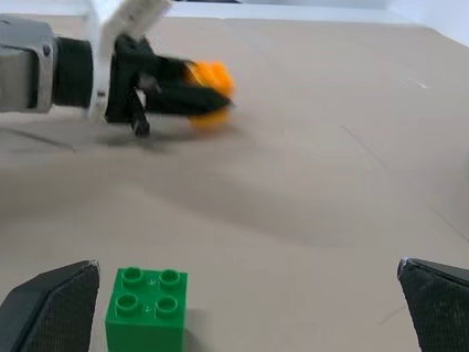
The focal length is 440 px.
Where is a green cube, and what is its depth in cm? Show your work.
Pixel: (149, 298)
Endpoints: (108, 309), (185, 313)
Apparent span = √((185 - 108)² + (313 - 309)²) = 77 px
Real span ≈ 3.3 cm
Distance = focal length × real span / apparent span = 440 × 3.3 / 77 = 18.9 cm
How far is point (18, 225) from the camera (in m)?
0.272
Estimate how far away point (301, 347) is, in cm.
21.8
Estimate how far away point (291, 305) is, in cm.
23.7
